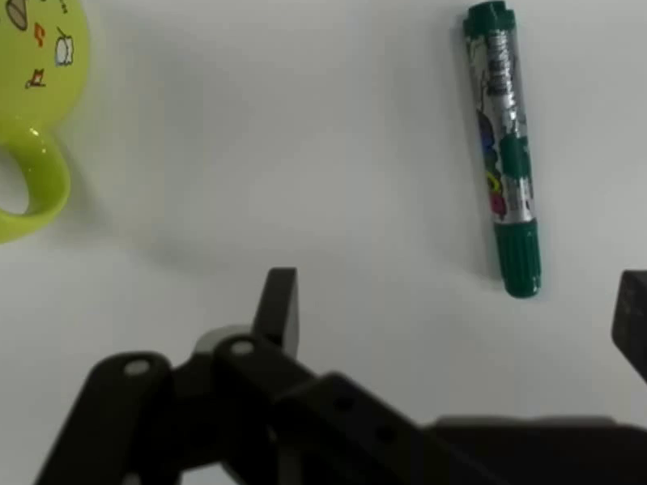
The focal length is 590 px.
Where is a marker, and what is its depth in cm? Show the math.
Location: (504, 129)
Edges: (486, 1), (518, 298)
Span in pixels = sqrt((518 - 486)^2 + (298 - 1)^2) = 299 px
Physical span: about 12.0 cm
Depth = focal length * physical span / span in pixels = 590 * 12.0 / 299 = 23.7 cm
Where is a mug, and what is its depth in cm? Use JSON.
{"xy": [5, 63], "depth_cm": 17.6}
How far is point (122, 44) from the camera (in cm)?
23.9
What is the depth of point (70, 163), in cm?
24.9
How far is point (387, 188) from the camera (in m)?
0.25
